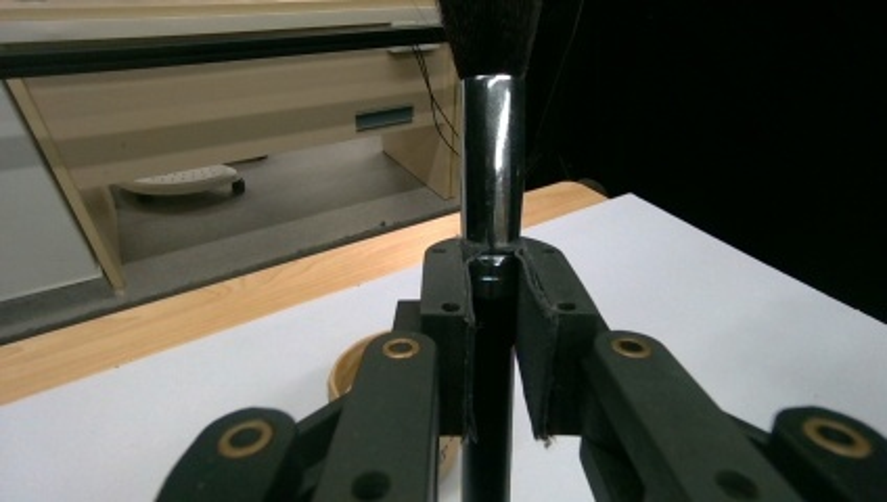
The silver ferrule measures 0.011m across.
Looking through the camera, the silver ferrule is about 0.079m away.
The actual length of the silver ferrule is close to 0.031m.
